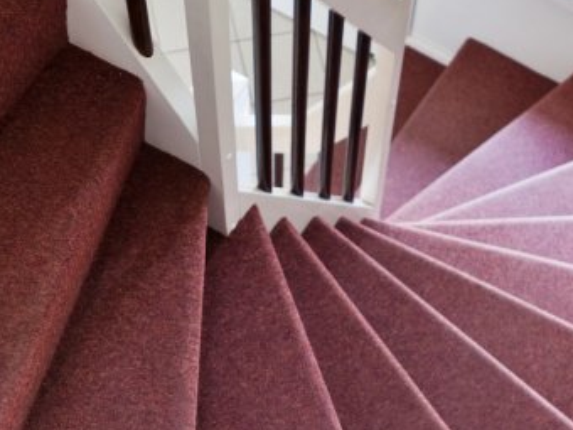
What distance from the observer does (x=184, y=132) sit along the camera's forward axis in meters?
2.12

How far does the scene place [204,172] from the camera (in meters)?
2.19

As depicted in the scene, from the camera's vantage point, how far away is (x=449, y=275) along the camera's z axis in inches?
108

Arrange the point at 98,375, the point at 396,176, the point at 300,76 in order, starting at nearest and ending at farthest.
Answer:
the point at 98,375, the point at 300,76, the point at 396,176

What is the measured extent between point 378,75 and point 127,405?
1.14 meters

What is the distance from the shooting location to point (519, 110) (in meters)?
4.32

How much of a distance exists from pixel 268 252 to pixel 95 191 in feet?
1.70

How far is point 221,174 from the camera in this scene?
2.16 m

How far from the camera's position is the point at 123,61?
2.02 metres

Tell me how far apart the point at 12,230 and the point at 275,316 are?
1.93 feet

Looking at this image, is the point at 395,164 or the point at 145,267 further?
the point at 395,164

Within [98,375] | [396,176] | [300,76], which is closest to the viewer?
[98,375]

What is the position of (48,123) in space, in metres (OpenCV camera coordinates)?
(-0.43, -0.16, 1.95)

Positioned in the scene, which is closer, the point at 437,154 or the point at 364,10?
the point at 364,10

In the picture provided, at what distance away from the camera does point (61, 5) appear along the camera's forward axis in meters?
1.91

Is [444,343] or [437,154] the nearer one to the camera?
[444,343]

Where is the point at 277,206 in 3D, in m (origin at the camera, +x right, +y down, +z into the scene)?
(-0.02, -0.02, 2.54)

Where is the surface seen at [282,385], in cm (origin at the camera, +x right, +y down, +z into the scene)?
(-1, 32, 205)

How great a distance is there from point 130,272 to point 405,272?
95cm

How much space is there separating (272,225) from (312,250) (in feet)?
0.47

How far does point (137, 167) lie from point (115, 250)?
216 millimetres

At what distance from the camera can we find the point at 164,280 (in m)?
2.02

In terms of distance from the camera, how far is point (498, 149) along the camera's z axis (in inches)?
159
